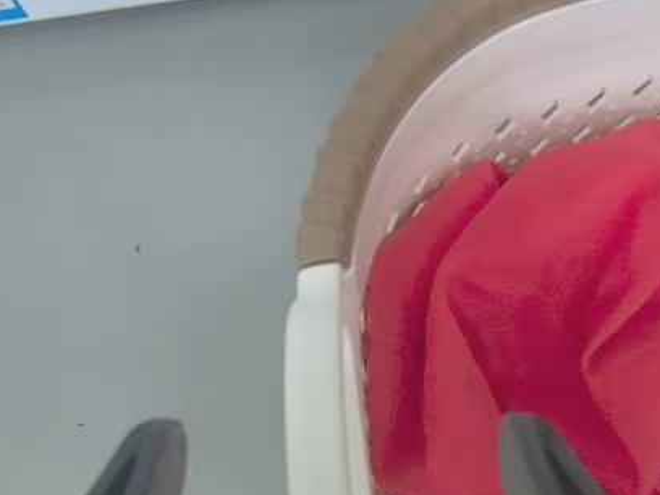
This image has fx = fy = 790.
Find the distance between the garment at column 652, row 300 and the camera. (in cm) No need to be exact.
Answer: Close to 19 cm.
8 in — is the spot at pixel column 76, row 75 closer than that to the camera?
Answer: no
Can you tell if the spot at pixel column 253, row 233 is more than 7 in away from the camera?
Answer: yes
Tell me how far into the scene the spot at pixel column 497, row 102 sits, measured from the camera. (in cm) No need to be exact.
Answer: Estimated at 19 cm.
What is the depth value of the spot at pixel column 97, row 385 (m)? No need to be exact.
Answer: Looks like 0.29 m.
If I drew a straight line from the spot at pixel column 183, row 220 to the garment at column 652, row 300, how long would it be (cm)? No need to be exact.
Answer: 18 cm or so.
